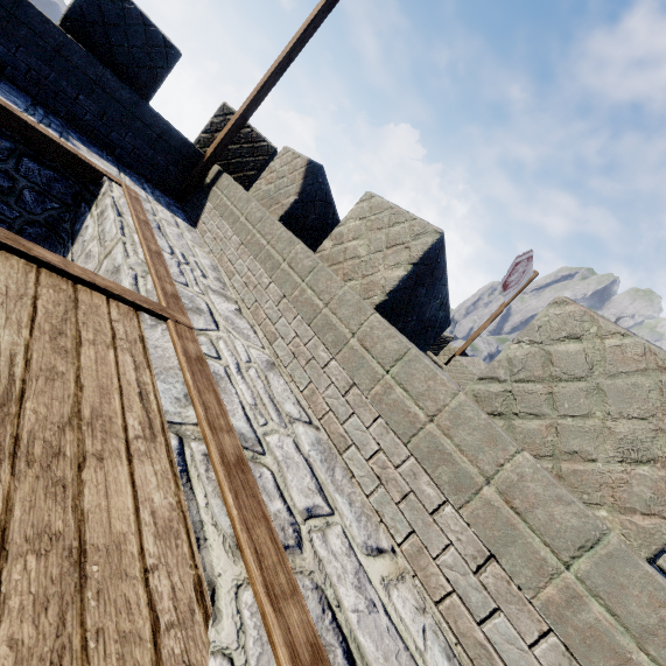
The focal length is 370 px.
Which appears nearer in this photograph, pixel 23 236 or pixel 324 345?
pixel 324 345

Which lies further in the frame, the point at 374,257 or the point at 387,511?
the point at 374,257

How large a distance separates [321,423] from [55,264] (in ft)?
7.00

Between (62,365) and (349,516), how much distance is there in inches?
69.6

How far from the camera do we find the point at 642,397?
7.11 feet

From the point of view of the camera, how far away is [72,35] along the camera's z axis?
5434 mm

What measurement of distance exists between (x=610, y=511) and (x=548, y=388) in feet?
2.47

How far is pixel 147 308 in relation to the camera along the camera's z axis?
255cm

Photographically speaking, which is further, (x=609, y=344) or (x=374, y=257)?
(x=374, y=257)

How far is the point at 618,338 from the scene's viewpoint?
2.35 meters

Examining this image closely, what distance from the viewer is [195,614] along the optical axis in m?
1.16

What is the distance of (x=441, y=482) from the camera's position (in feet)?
7.78

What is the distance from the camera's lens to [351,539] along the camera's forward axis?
2.12 metres

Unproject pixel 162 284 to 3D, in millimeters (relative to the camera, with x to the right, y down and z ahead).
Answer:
(-1426, -409, 3126)

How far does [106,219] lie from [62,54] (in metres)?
3.29

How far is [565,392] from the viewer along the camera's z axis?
2407 mm

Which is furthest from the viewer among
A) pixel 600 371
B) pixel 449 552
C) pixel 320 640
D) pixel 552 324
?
pixel 552 324

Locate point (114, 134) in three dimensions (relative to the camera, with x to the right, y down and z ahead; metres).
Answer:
(-3.52, -3.19, 6.06)

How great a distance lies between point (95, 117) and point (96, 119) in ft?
0.10

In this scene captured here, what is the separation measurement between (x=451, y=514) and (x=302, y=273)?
8.96 feet

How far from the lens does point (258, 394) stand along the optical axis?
2798 mm

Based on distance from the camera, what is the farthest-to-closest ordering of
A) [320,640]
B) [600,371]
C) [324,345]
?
[324,345]
[600,371]
[320,640]

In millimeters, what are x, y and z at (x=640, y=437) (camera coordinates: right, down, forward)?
(1736, 592, 2099)
